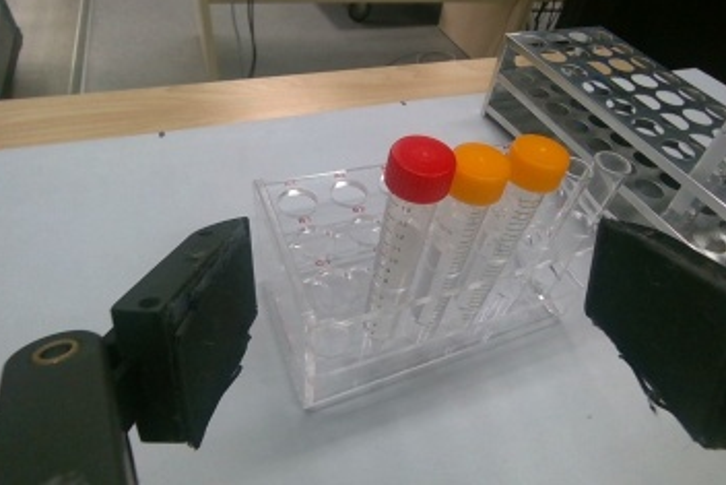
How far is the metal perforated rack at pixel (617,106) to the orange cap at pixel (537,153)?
18 centimetres.
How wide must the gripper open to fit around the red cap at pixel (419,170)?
2 centimetres.
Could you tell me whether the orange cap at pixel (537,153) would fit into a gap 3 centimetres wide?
Yes.
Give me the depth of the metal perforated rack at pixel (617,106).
29 centimetres.
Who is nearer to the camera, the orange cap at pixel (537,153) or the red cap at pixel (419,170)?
The red cap.
